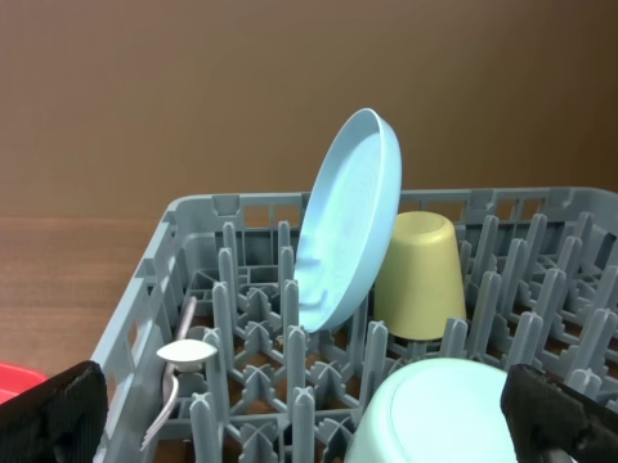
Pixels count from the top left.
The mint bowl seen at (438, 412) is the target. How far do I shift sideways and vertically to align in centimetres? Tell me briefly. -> 6.4cm to the right and 9.2cm down, roughly.
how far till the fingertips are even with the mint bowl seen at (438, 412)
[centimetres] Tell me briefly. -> Roughly 7.4cm.
